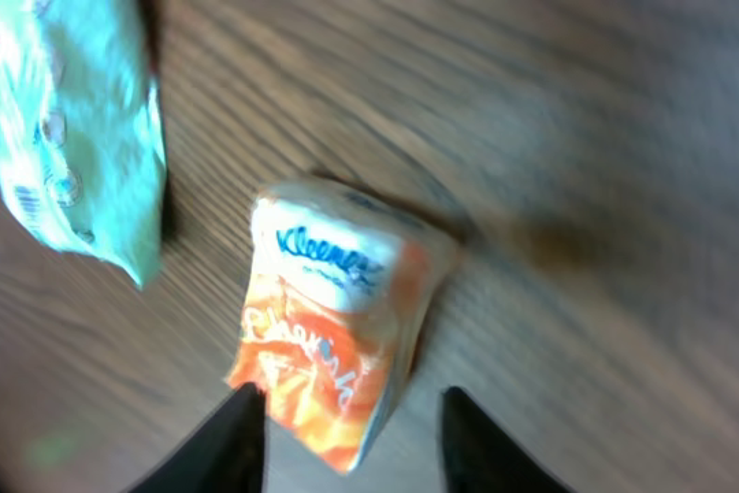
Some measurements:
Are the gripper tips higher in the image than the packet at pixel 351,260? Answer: no
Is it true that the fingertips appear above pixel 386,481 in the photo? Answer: yes
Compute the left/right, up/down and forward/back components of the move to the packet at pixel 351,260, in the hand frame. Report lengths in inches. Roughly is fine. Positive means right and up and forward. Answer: [0, 1, 1]
